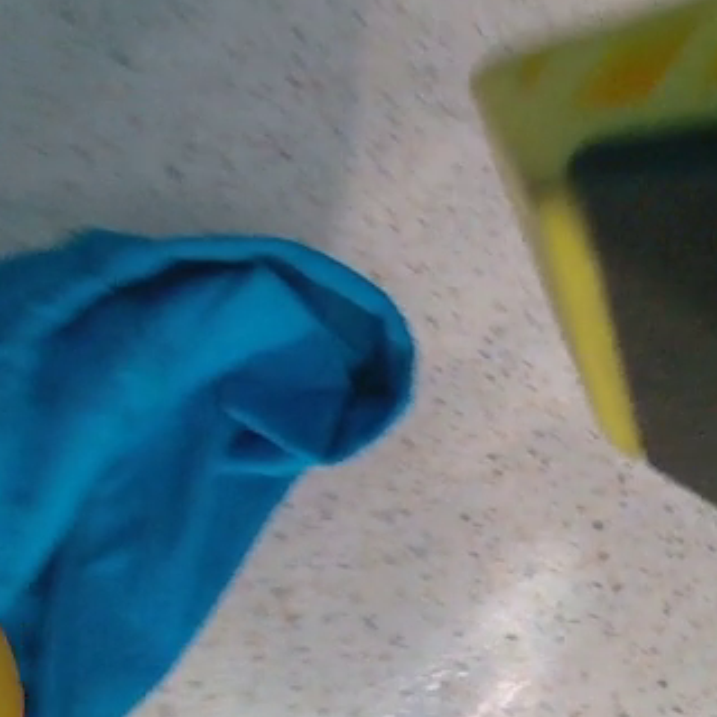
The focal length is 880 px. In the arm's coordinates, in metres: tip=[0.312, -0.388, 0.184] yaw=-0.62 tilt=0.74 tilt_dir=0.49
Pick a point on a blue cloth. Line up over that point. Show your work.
Blue cloth: at (52, 447)
Going straight down, the gripper lands at: (230, 574)
Error right in the image ≈ -0.047 m
Error up in the image ≈ 0.032 m
Image right, in the arm's axes = (cos(yaw), sin(yaw)) = (cos(-0.62), sin(-0.62)) = (0.814, -0.581)
Image up, in the arm's axes = (-sin(yaw), cos(yaw)) = (0.581, 0.814)
Move = error right × image right + error up × image up = -0.047 × (0.814, -0.581) + 0.032 × (0.581, 0.814) = (-0.020, 0.053) m
New position = tip + move = (0.312, -0.388) + (-0.020, 0.053) = (0.292, -0.335) m
Distance to move = √((-0.020)² + 0.053²) = 0.057 m
Lined up already (within 0.02 m)? 0.057 ≥ 0.02, so no
